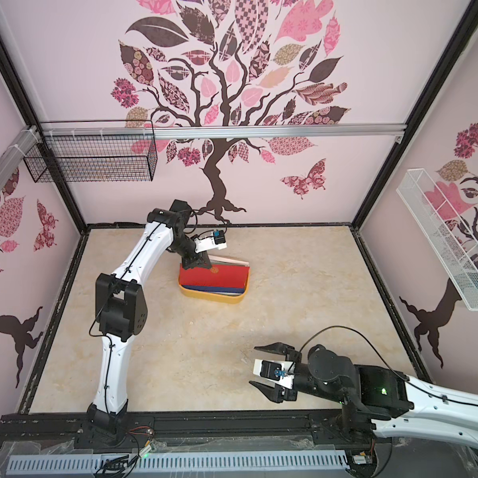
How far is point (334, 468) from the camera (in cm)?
70.8
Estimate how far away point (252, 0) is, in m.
0.719
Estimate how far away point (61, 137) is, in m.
0.932
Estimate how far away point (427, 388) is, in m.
0.504
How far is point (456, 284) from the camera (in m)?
0.737
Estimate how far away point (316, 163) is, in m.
1.074
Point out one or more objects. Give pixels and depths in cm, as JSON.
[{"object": "white wire basket", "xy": [466, 267], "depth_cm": 76.0}, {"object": "black wire basket", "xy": [47, 161], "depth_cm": 100.1}]
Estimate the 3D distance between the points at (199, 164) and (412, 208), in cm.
71.5
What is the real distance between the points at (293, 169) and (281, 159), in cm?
6.8
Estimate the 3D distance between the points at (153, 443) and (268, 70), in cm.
105.4
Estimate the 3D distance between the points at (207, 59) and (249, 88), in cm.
15.0
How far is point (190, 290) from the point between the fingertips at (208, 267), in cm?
11.7
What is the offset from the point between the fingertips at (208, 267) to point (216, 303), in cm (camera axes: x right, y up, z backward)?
2.6, -12.6, -8.2
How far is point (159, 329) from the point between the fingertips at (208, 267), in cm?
26.4
